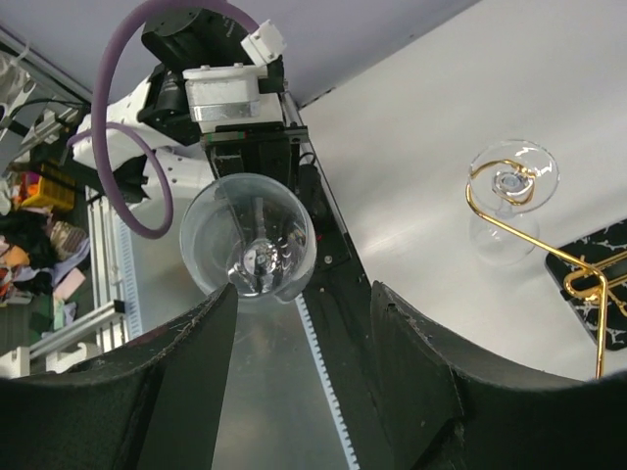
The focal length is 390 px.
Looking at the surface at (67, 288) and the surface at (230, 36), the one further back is the surface at (67, 288).
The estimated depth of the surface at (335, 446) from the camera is 22.2 inches.
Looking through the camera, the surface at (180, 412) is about 3.2 inches away.
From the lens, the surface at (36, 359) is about 33.9 inches away.
